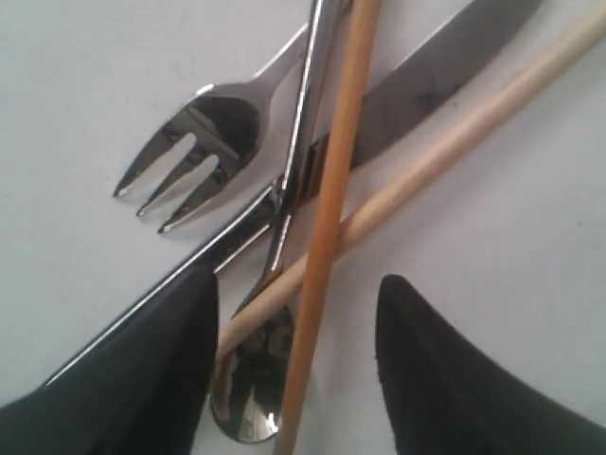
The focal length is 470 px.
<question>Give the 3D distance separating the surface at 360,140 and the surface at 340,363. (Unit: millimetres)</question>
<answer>75</answer>
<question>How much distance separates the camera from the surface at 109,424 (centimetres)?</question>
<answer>6.9</answer>
